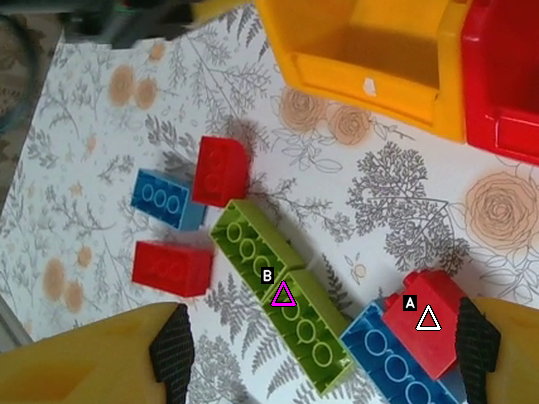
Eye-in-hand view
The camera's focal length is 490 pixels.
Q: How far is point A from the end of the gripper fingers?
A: approx. 160 millimeters
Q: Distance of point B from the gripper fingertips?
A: approx. 219 millimeters
